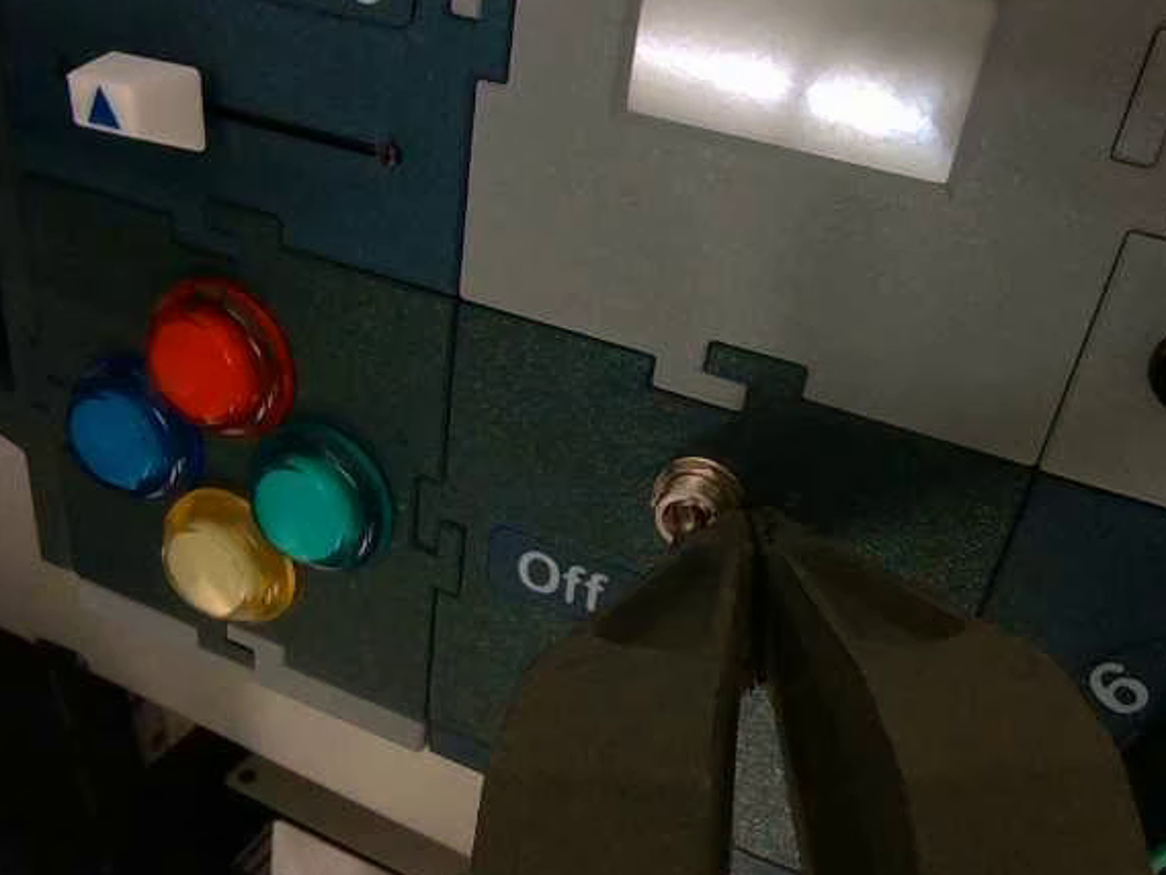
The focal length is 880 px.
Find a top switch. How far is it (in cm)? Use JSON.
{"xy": [695, 501], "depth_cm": 14.5}
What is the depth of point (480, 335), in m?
0.153
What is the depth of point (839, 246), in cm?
13.0
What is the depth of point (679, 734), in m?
0.073
